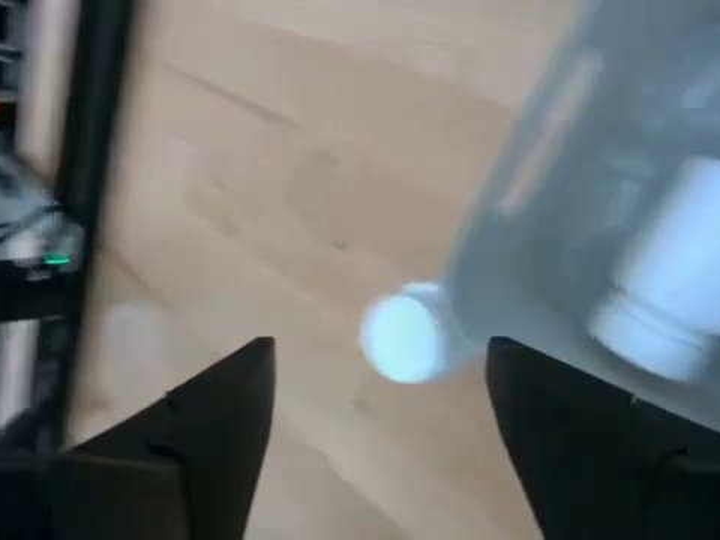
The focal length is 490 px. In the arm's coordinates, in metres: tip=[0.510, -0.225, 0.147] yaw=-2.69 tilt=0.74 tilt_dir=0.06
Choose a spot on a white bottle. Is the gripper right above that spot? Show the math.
White bottle: at (714, 249)
Going straight down, the gripper lands at: (556, 290)
Error right in the picture ~ 0.054 m
Error up in the picture ~ 0.020 m
Picture right, in the arm's axes = (cos(yaw), sin(yaw)) = (cos(-2.69), sin(-2.69)) = (-0.900, -0.436)
Picture up, in the arm's axes = (-sin(yaw), cos(yaw)) = (0.436, -0.900)
Move = error right * picture right + error up * picture up = 0.054 * (-0.900, -0.436) + 0.020 * (0.436, -0.900) = (-0.040, -0.042) m
Target = tip + move = (0.510, -0.225) + (-0.040, -0.042) = (0.470, -0.267) m
Distance to move = sqrt((-0.040)**2 + (-0.042)**2) = 0.058 m
Lined up (within 0.02 m)? 0.058 >= 0.02, so no
